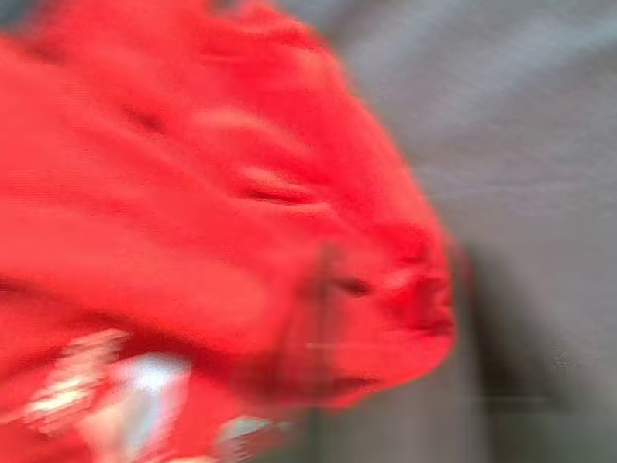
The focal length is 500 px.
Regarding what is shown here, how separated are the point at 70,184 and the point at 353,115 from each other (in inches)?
4.96

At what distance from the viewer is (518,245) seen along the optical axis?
255 mm

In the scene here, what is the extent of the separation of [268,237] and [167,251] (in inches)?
1.65

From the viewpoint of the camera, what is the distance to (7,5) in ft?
0.812

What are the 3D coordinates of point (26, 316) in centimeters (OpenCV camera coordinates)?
(-10.8, 3.3, 20.2)

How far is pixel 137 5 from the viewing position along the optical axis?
22.9cm

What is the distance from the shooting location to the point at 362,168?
23.6 centimetres

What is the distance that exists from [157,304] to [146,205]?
0.042 m

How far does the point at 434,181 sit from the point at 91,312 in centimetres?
16.9

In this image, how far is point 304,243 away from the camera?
0.719 feet

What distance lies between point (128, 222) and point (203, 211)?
0.100 ft

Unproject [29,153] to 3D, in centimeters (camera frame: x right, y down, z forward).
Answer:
(-11.1, -3.1, 21.2)

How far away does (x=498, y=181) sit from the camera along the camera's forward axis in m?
0.254

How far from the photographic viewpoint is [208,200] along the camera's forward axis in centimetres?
21.7

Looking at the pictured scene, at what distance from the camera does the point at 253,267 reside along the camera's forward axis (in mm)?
217

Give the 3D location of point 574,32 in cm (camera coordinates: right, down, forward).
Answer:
(13.7, -10.2, 24.7)

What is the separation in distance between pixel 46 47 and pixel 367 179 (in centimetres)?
15.4

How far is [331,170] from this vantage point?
0.242 meters
